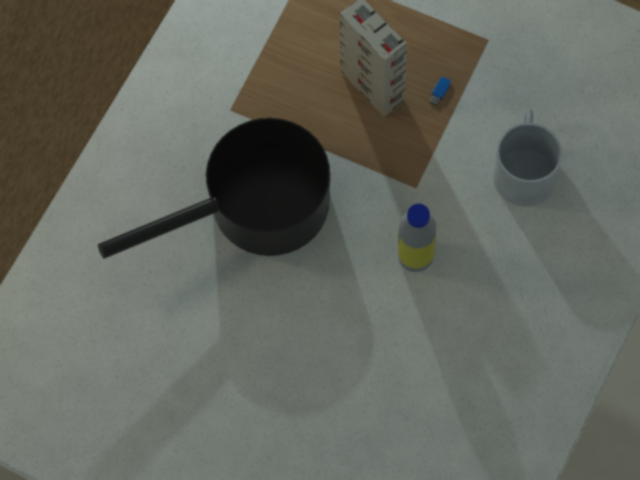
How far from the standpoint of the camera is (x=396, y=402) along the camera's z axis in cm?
268.1

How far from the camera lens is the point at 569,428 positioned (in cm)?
266.3

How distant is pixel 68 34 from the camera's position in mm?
3128

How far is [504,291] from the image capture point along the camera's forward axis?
2.737 metres

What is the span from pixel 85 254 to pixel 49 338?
13.1cm

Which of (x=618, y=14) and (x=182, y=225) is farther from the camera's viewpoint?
(x=618, y=14)

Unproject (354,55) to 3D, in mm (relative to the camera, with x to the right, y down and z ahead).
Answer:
(48, -256, 2766)

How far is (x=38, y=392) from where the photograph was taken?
269.6 cm

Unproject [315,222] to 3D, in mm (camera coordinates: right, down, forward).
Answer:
(-6, -24, 2723)

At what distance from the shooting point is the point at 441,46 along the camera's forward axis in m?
2.878

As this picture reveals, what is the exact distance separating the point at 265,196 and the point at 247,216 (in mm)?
39

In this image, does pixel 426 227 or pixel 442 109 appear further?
pixel 442 109

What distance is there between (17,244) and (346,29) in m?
0.875

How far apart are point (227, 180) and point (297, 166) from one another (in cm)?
10.1

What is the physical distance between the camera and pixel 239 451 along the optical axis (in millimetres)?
2660

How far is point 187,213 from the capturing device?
2.679m

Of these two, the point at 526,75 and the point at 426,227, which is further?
the point at 526,75
